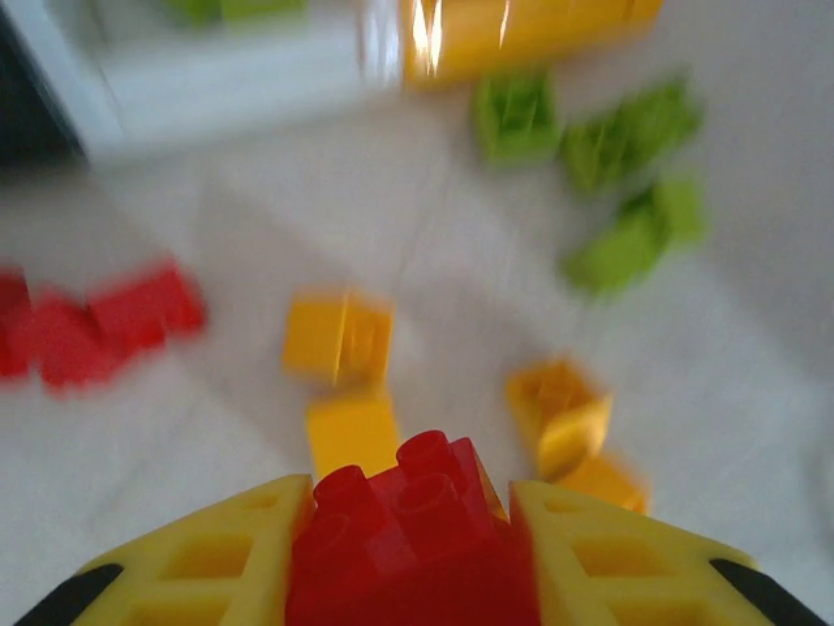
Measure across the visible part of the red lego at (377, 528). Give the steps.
Actual size ≈ 2.9 cm
Endpoints: (305, 528), (508, 528)
Size in pixels = 508 - 305 = 203 px
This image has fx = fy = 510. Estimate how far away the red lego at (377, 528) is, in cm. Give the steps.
Depth = focal length * actual size / size in pixels = 510 * 2.9 / 203 = 7.3 cm
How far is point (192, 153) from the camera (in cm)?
21.8
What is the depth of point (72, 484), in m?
0.197
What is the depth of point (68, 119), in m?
0.173
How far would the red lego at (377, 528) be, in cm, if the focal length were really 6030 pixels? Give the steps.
Depth = focal length * actual size / size in pixels = 6030 * 2.9 / 203 = 86.1 cm
